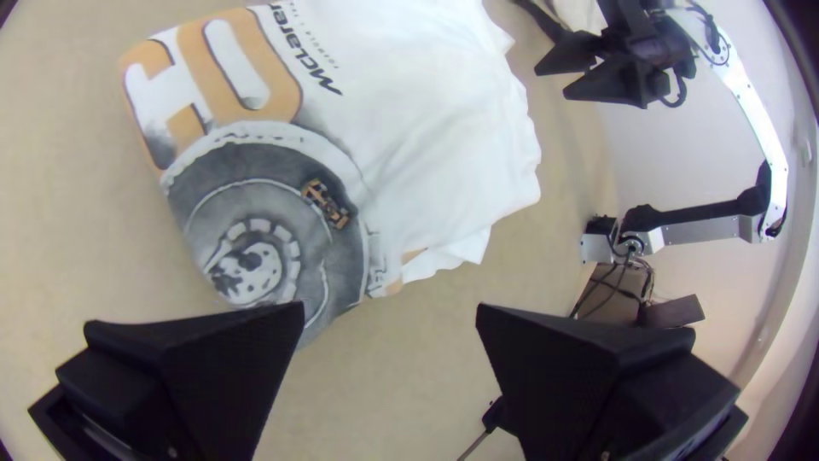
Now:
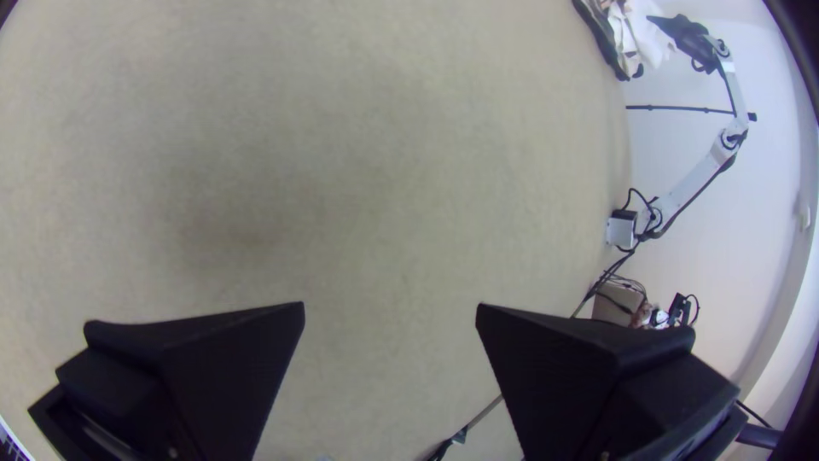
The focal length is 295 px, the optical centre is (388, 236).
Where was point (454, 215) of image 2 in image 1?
[329, 370]
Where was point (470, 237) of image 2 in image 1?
[358, 378]
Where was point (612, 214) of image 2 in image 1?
[586, 229]
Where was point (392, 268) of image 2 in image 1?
[279, 427]
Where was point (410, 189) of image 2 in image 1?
hidden
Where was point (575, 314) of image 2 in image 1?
hidden
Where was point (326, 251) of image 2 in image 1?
hidden
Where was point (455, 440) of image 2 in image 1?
out of view
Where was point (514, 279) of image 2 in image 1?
[436, 381]
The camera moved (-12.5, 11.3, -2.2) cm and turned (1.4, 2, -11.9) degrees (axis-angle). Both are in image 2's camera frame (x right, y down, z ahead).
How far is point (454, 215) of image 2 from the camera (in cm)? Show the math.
In image 1: (329, 370)
Lens distortion: too large to triangulate
Estimated depth: about 22.7 cm
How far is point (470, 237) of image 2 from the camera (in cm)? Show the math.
In image 1: (358, 378)
Lens distortion: too large to triangulate
Estimated depth: about 24.0 cm
